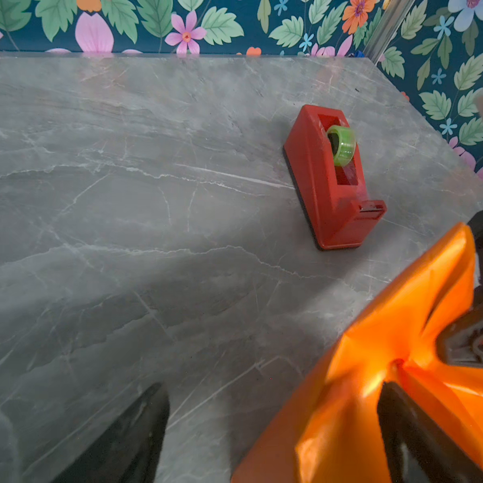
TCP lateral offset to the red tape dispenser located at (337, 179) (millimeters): 65 right
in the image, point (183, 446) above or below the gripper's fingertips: below
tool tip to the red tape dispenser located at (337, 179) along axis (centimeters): 23.8
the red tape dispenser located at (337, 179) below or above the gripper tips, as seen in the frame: above
